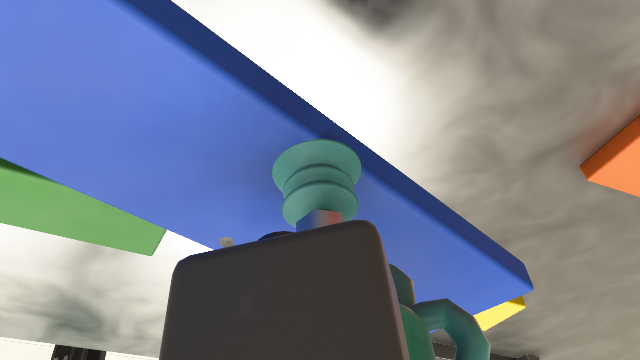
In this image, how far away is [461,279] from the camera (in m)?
0.182

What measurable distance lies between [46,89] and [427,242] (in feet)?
0.395

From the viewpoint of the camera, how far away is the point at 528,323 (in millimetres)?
498

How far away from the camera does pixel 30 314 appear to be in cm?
40.9

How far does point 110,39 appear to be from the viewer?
97 mm

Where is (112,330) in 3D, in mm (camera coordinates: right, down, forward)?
(-195, 141, 443)

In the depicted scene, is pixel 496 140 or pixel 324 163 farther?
pixel 496 140

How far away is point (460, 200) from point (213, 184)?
9.44 inches

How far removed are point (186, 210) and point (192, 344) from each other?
8.4 centimetres

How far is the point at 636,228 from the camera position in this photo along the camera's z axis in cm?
37.7

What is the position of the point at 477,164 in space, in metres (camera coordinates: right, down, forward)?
(0.103, -0.010, 0.307)

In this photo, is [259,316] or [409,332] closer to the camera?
[259,316]

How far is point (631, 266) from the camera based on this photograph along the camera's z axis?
42.3 centimetres

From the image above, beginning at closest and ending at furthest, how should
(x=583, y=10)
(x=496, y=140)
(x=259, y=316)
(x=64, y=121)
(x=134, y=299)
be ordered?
(x=259, y=316), (x=64, y=121), (x=583, y=10), (x=496, y=140), (x=134, y=299)

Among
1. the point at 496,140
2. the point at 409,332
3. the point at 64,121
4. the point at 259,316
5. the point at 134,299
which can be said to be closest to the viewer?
the point at 259,316

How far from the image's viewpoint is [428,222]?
0.153 m

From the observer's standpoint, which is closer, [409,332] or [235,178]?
[409,332]

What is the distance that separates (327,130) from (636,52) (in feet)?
0.699

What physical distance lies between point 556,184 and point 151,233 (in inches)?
10.99

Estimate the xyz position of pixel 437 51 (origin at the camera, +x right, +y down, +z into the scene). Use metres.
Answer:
(0.060, -0.066, 0.241)

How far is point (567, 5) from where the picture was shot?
22.7 centimetres

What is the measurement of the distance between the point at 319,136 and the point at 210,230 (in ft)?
0.165

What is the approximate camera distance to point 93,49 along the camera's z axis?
9.9 cm
